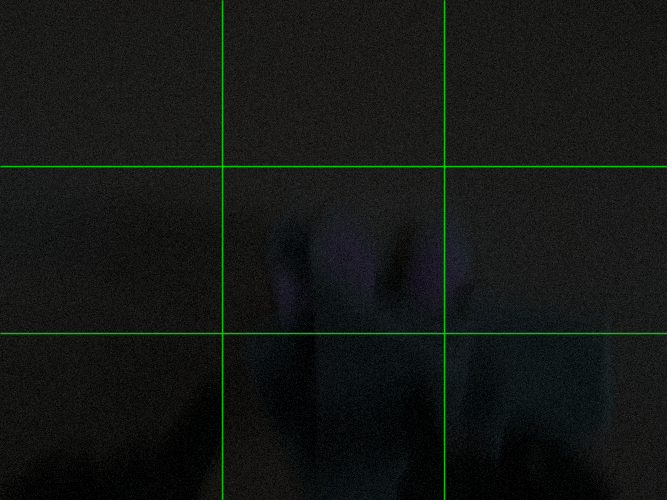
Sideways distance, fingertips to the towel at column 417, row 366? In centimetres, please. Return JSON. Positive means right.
{"right_cm": 4.1}
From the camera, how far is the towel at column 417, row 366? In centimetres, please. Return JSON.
{"answer_cm": 14.8}
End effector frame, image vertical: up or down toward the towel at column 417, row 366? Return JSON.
{"answer": "up"}
